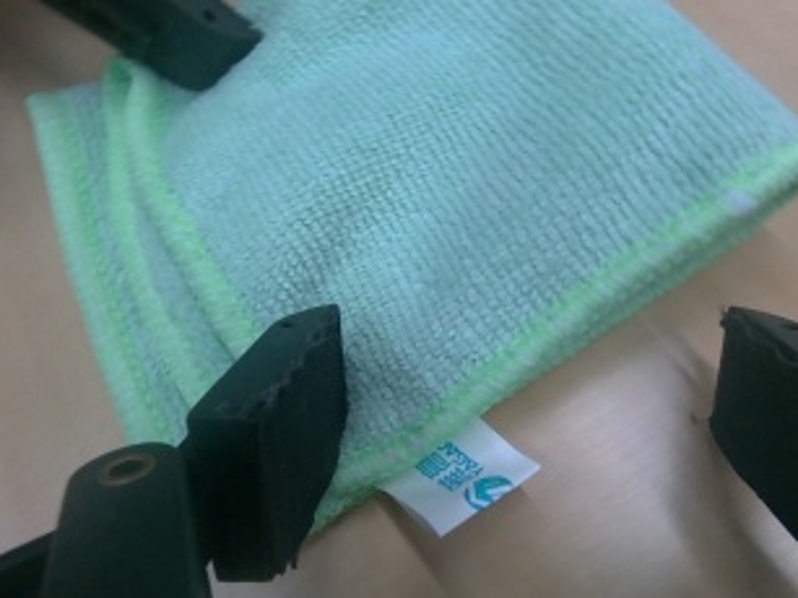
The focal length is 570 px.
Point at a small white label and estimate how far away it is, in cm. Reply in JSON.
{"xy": [461, 477], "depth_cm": 8.6}
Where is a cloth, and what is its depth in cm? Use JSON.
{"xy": [461, 167], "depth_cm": 9.9}
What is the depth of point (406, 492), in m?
0.087
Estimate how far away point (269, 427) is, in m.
0.063
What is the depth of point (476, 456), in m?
0.087
